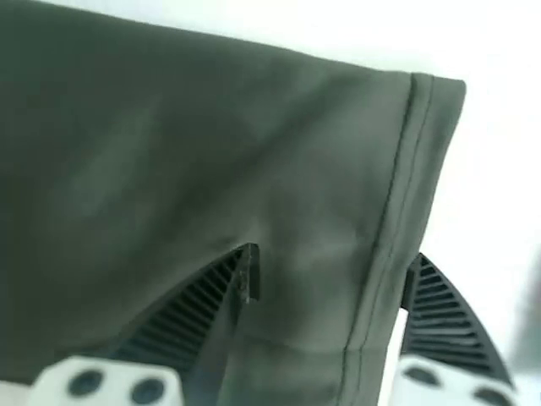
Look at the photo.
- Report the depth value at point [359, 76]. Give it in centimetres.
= 13.6
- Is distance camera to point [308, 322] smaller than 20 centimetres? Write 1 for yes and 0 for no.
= 1
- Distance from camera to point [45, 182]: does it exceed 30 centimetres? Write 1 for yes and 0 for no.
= 0
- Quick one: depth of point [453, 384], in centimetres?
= 7.4
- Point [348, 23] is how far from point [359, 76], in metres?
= 0.019
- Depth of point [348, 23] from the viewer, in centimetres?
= 13.6
